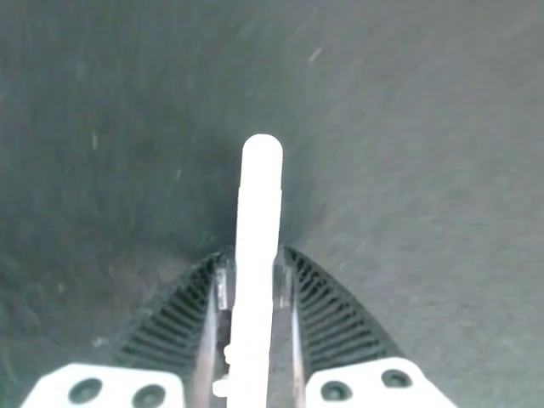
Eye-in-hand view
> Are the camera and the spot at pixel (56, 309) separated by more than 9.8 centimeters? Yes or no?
Yes
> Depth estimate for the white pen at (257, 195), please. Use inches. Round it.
5 inches
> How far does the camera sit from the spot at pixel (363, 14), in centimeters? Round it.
15 centimeters
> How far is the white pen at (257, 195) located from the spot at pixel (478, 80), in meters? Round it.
0.10 meters
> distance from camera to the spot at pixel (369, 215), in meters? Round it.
0.16 meters
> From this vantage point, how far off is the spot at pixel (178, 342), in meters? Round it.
0.09 meters
